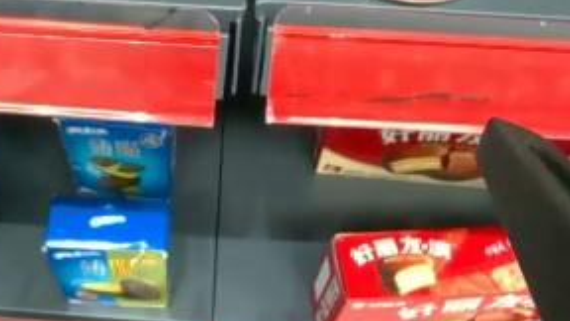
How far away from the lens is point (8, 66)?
0.787ft

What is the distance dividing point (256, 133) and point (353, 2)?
436mm

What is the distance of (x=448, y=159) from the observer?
63.6 cm

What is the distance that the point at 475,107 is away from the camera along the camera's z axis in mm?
257

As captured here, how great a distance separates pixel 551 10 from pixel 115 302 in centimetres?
42.7

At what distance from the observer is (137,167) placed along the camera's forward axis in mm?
563

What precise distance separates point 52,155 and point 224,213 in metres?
0.181

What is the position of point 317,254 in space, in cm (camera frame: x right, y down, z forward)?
(2.8, 8.8, 61.7)

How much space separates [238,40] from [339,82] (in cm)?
4.1

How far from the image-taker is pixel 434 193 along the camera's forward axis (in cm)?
66.5

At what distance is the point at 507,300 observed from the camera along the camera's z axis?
0.526 meters

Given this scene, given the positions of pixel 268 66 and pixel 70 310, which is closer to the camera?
pixel 268 66

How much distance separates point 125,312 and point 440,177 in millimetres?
330

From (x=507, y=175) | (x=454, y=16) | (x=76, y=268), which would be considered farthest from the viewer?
(x=76, y=268)

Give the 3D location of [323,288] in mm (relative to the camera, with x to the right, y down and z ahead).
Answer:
(30, 107, 549)

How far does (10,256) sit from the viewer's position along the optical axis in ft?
1.840

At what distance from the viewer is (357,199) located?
651 mm

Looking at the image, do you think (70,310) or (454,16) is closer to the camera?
(454,16)

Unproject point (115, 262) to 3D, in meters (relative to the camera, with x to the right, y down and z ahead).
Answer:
(-0.131, 0.079, 0.487)

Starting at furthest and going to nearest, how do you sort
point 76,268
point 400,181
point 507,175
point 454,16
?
point 400,181, point 76,268, point 454,16, point 507,175

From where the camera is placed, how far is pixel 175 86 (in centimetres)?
24.9

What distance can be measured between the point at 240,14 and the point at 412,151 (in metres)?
0.414
